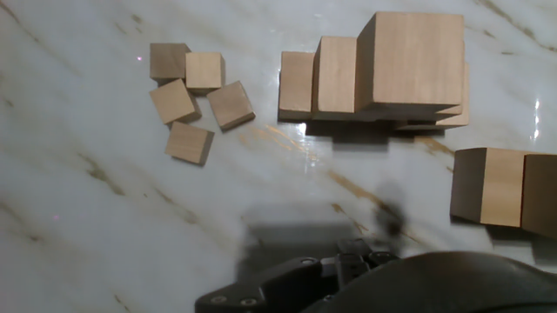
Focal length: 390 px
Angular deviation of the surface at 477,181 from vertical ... 0°
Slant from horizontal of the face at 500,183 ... 2°
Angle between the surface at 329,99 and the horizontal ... 3°
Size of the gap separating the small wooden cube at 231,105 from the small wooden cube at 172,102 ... 0.011 metres
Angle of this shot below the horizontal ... 89°
